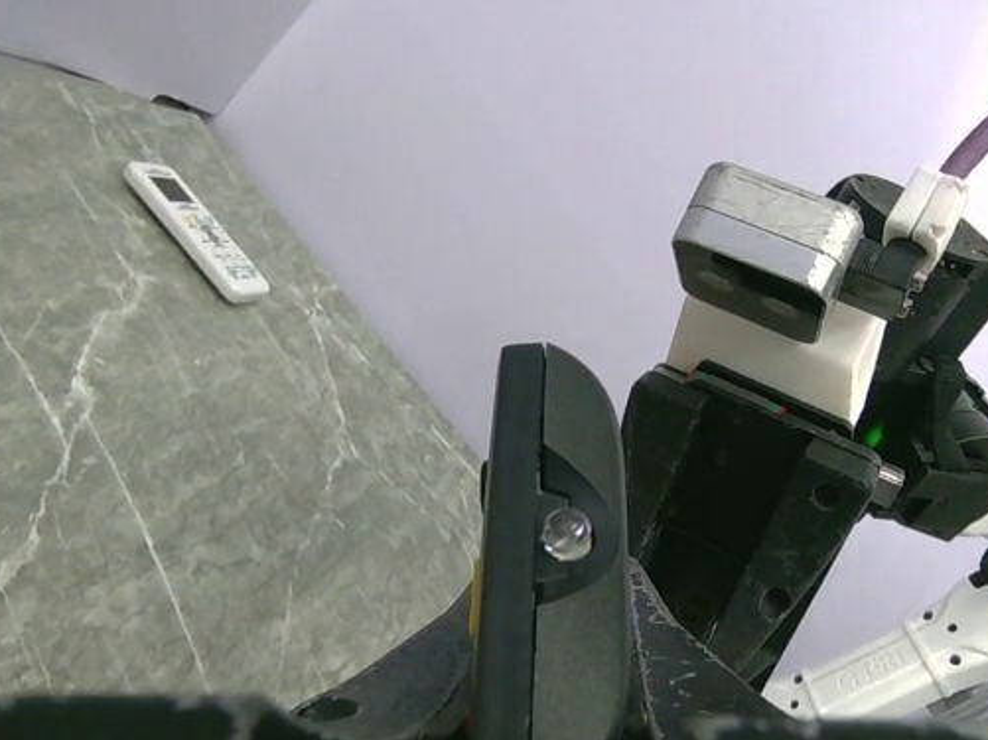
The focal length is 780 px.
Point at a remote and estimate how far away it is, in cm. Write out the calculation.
Location: (162, 188)
Edges: (139, 163), (254, 298)
Size in the image = sqrt((254 - 139)^2 + (298 - 163)^2) = 177 px
Real size ≈ 13.5 cm
Depth = focal length * real size / size in the image = 780 * 13.5 / 177 = 59.5 cm
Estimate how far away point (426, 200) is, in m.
0.799
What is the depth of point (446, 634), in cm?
10.0
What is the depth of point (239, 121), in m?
0.811
